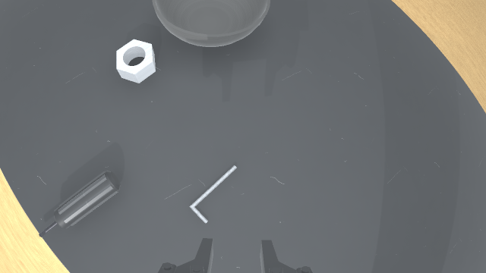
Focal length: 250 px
(1) how much sideways and how much vertical for the gripper to target the bowl at x=211, y=19
Answer in millimetres. Return JSON. Positive means right and down.
Solution: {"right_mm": -33, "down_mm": -171}
(2) how much sideways and how much vertical for the gripper to target the screwdriver at x=85, y=201
Answer in millimetres. Return JSON. Count right and down as positive.
Solution: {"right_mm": -135, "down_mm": 0}
(3) how much sideways and how much vertical for the gripper to target the nut at x=131, y=54
Answer in millimetres. Return JSON. Positive means right and down.
Solution: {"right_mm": -115, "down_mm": -129}
(4) how much sideways and how much vertical for the gripper to target the spot at x=437, y=120
Answer in millimetres. Return JSON. Count right and down as positive.
Solution: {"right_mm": 302, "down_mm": -52}
(5) how much sideways and how much vertical for the gripper to target the spot at x=168, y=143
Answer in millimetres. Return JSON. Use signs: + is right and down.
Solution: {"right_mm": -67, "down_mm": -38}
(6) how much sideways and how much vertical for the gripper to target the spot at x=245, y=167
Answer in millimetres. Return JSON. Positive means right and down.
Solution: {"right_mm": 7, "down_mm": -15}
(7) i need the depth for the hex key at x=208, y=192
Answer in millimetres. Return JSON.
Solution: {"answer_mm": 225}
